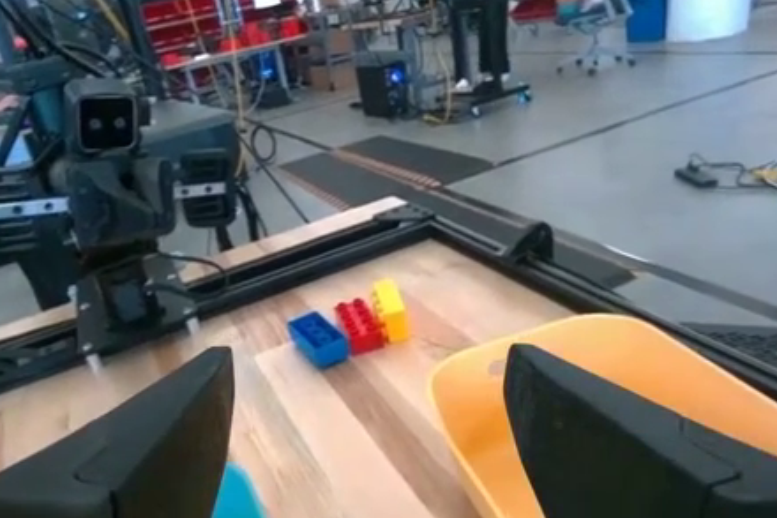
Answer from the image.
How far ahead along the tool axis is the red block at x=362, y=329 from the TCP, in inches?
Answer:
14.6in
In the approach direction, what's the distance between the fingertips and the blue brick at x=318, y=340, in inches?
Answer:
14.4in
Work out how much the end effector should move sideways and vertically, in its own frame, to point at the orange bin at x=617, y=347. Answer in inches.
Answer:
7.0in to the right, 4.5in down
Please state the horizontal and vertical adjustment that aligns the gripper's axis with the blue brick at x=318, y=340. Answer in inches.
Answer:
0.4in to the left, 7.3in down
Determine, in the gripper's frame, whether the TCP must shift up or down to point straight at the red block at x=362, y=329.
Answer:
down
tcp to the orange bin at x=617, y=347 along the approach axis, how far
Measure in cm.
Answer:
22.2cm
